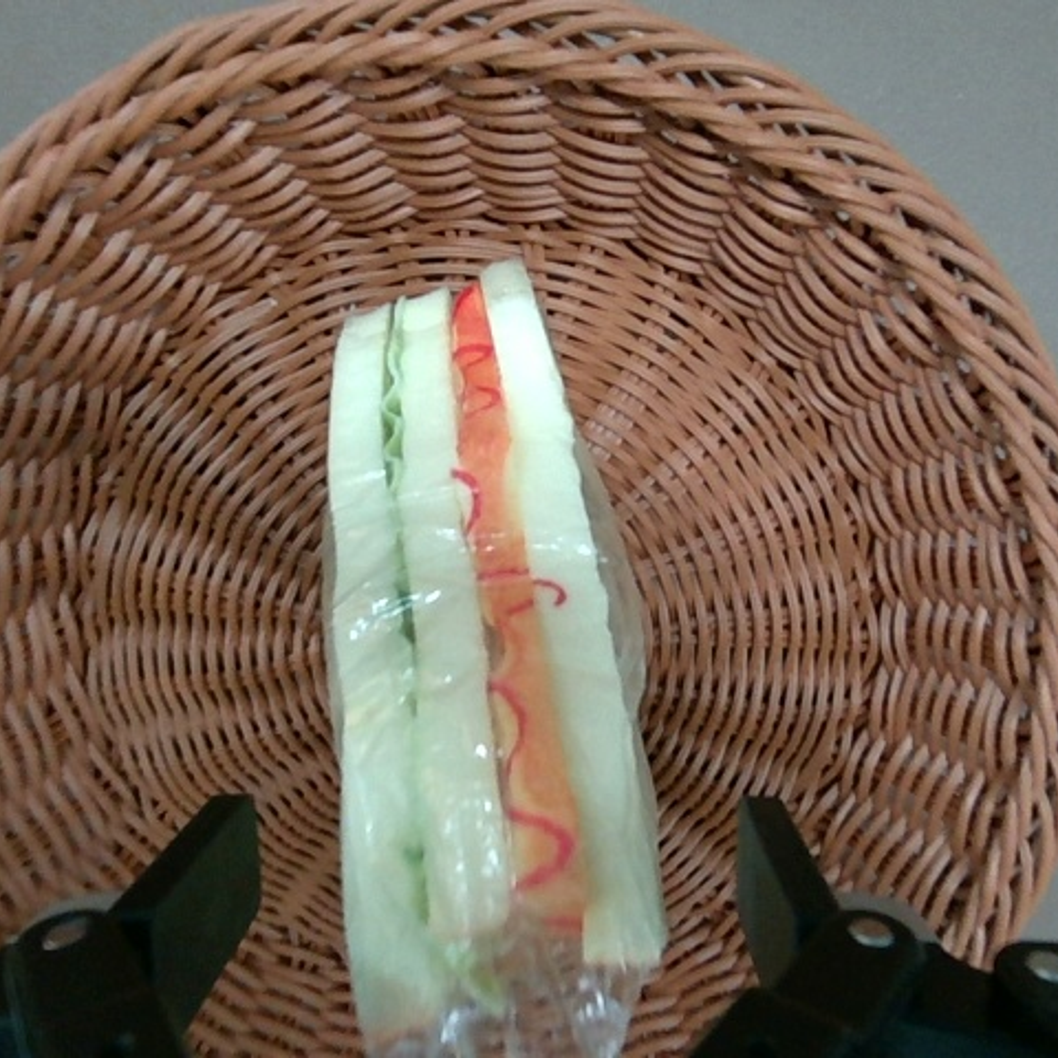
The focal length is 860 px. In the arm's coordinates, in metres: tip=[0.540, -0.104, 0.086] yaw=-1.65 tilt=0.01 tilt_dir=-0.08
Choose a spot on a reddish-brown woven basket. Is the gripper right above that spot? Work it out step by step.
Reddish-brown woven basket: at (818, 406)
Where the gripper would land: (504, 814)
Error right in the picture ≈ 0.078 m
Error up in the picture ≈ 0.076 m
Picture right, in the arm's axes = (cos(yaw), sin(yaw)) = (cos(-1.65), sin(-1.65)) = (-0.079, -0.997)
Picture up, in the arm's axes = (-sin(yaw), cos(yaw)) = (0.997, -0.079)
Move = error right × picture right + error up × picture up = 0.078 × (-0.079, -0.997) + 0.076 × (0.997, -0.079) = (0.070, -0.084) m
New position = tip + move = (0.540, -0.104) + (0.070, -0.084) = (0.610, -0.188) m
Distance to move = √(0.070² + (-0.084)²) = 0.109 m
Lined up (within 0.02 m)? 0.109 ≥ 0.02, so no
